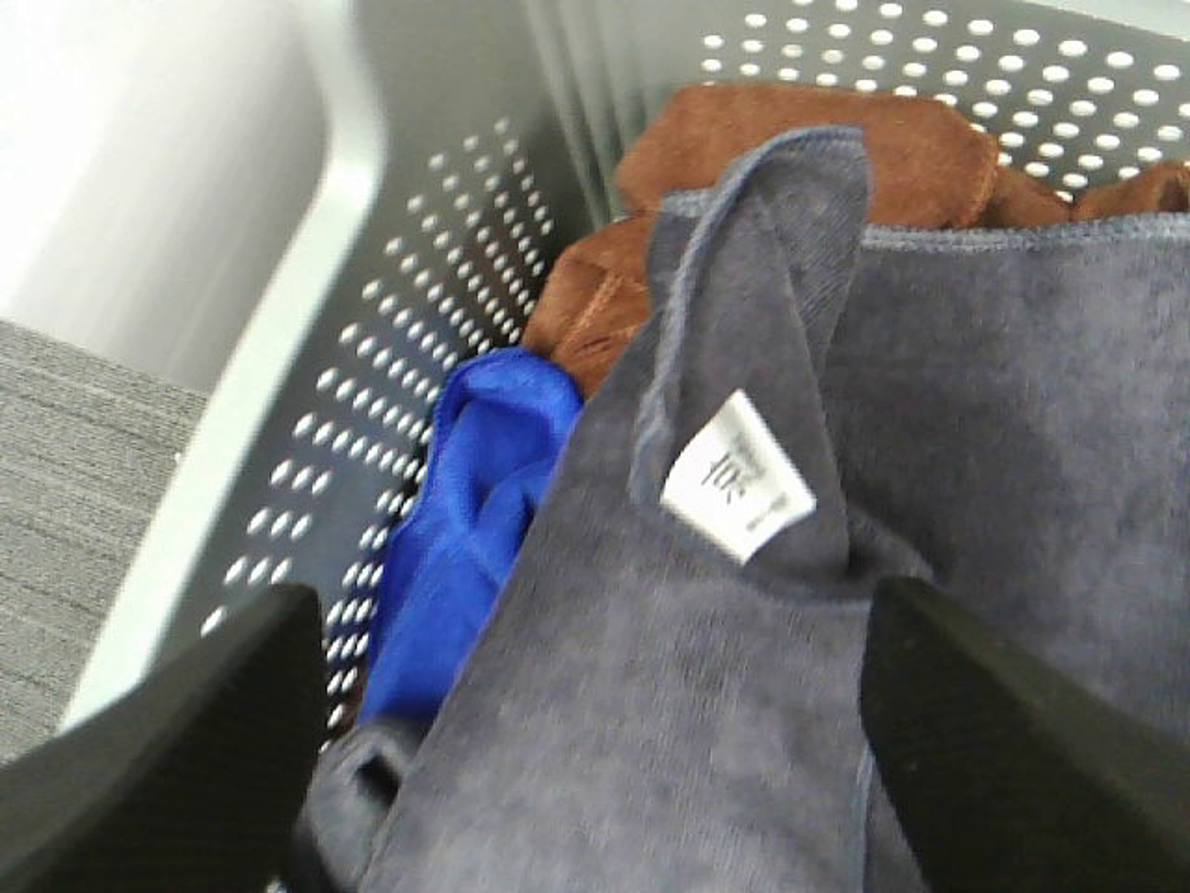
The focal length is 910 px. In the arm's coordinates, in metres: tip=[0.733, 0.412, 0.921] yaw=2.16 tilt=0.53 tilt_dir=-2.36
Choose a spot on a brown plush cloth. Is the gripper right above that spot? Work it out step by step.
Brown plush cloth: pixel (1159, 186)
Going straight down, the gripper lands at: (626, 607)
Error right in the picture ≈ 0.130 m
Error up in the picture ≈ 0.103 m
Picture right, in the arm's axes = (cos(yaw), sin(yaw)) = (cos(2.16), sin(2.16)) = (-0.556, 0.831)
Picture up, in the arm's axes = (-sin(yaw), cos(yaw)) = (-0.831, -0.556)
Move = error right * picture right + error up * picture up = 0.130 * (-0.556, 0.831) + 0.103 * (-0.831, -0.556) = (-0.158, 0.051) m
New position = tip + move = (0.733, 0.412) + (-0.158, 0.051) = (0.575, 0.463) m
Distance to move = sqrt((-0.158)^2 + 0.051^2) = 0.166 m
Lined up (within 0.02 m)? 0.166 >= 0.02, so no
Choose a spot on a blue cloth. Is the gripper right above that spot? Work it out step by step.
Blue cloth: pixel (506, 413)
Going straight down, the gripper lands at: (626, 607)
Error right in the picture ≈ -0.036 m
Error up in the picture ≈ 0.051 m
Picture right, in the arm's axes = (cos(yaw), sin(yaw)) = (cos(2.16), sin(2.16)) = (-0.556, 0.831)
Picture up, in the arm's axes = (-sin(yaw), cos(yaw)) = (-0.831, -0.556)
Move = error right * picture right + error up * picture up = -0.036 * (-0.556, 0.831) + 0.051 * (-0.831, -0.556) = (-0.022, -0.058) m
New position = tip + move = (0.733, 0.412) + (-0.022, -0.058) = (0.711, 0.354) m
Distance to move = sqrt((-0.022)^2 + (-0.058)^2) = 0.062 m
Lined up (within 0.02 m)? 0.062 >= 0.02, so no
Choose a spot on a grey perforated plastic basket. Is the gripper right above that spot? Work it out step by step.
Grey perforated plastic basket: pixel (486, 116)
Going straight down, the gripper lands at: (626, 607)
Error right in the picture ≈ -0.032 m
Error up in the picture ≈ 0.112 m
Picture right, in the arm's axes = (cos(yaw), sin(yaw)) = (cos(2.16), sin(2.16)) = (-0.556, 0.831)
Picture up, in the arm's axes = (-sin(yaw), cos(yaw)) = (-0.831, -0.556)
Move = error right * picture right + error up * picture up = -0.032 * (-0.556, 0.831) + 0.112 * (-0.831, -0.556) = (-0.075, -0.089) m
New position = tip + move = (0.733, 0.412) + (-0.075, -0.089) = (0.658, 0.323) m
Distance to move = sqrt((-0.075)^2 + (-0.089)^2) = 0.116 m
Lined up (within 0.02 m)? 0.116 >= 0.02, so no
